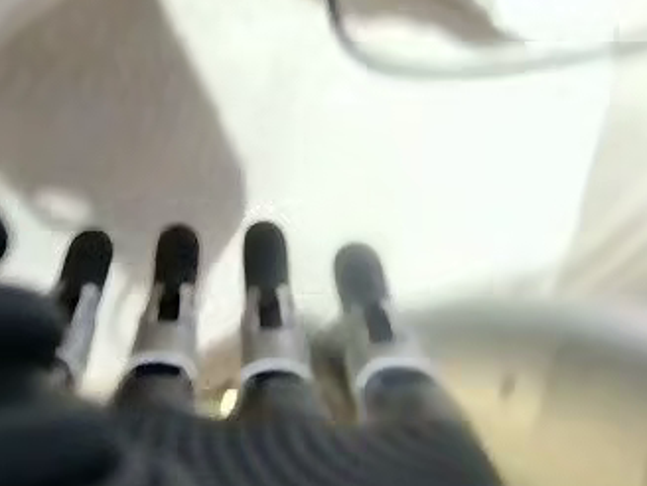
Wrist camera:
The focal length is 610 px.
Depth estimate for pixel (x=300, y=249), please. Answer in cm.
Its depth is about 45.2 cm.
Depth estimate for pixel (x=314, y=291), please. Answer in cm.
Its depth is about 46.9 cm.
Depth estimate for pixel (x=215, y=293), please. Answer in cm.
Its depth is about 40.2 cm.
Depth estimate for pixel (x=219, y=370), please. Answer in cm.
Its depth is about 43.5 cm.
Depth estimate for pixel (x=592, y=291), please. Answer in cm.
Its depth is about 72.3 cm.
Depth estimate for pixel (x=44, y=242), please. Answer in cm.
Its depth is about 30.0 cm.
